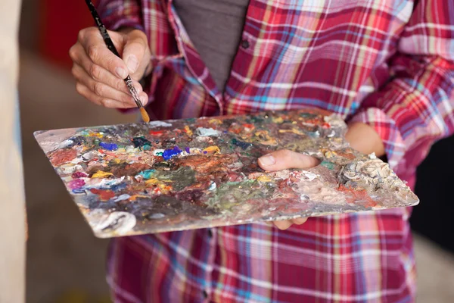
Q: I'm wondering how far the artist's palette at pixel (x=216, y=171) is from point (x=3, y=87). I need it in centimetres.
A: Estimated: 27.7cm.
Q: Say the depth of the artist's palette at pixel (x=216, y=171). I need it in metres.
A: Roughly 0.868m.
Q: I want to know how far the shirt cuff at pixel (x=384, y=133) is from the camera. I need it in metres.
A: Somewhere near 1.017m.
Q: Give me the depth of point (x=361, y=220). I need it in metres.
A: Its depth is about 1.049m.
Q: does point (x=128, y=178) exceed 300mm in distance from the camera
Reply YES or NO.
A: YES
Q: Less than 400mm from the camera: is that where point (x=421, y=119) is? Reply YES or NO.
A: NO
